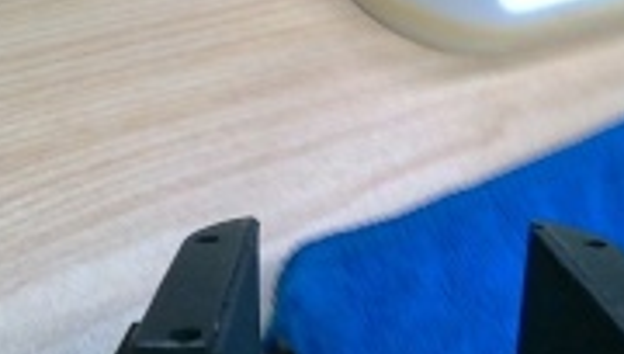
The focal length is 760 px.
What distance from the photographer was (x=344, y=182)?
6.40 inches

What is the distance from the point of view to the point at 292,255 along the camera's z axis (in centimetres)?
14.7

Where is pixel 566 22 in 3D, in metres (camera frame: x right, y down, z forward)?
(0.070, -0.042, 0.209)

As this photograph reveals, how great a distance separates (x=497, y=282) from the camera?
156 mm

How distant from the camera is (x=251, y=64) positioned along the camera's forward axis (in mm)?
179

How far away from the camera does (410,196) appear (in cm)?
16.5

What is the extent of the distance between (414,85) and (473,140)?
0.020 m

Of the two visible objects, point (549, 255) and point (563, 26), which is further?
point (563, 26)

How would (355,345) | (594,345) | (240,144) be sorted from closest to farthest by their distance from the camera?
1. (594,345)
2. (355,345)
3. (240,144)

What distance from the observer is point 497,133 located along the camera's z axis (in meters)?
0.184

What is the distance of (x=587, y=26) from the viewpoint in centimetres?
21.7

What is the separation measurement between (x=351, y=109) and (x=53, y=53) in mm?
67

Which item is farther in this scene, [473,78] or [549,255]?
[473,78]

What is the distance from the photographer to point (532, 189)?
174mm

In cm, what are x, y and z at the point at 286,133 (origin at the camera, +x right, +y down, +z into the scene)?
(-0.6, -0.9, 16.8)

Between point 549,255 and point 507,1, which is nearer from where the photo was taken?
point 549,255

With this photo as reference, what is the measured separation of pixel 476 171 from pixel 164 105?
72mm

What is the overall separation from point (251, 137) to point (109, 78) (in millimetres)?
33

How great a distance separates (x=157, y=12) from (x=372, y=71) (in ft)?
0.175

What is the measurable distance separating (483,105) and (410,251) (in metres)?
0.053

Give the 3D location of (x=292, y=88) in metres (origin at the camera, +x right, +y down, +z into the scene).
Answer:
(-0.004, -0.020, 0.177)

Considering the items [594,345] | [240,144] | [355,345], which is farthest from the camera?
[240,144]

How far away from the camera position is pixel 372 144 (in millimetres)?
172
